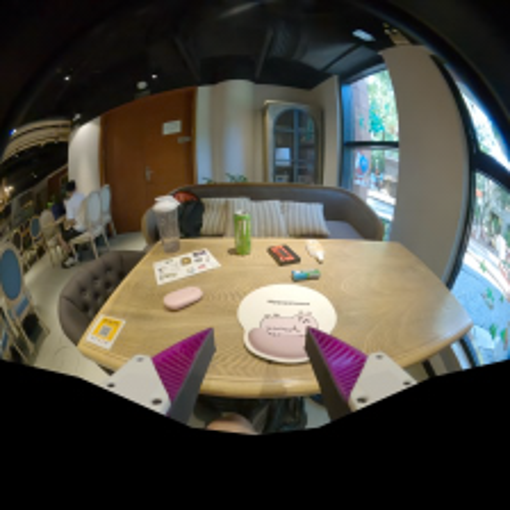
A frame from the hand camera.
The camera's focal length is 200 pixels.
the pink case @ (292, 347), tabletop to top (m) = 0.016
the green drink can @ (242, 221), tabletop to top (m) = 0.146
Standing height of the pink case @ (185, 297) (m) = 0.018
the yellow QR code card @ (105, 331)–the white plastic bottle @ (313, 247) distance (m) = 0.726
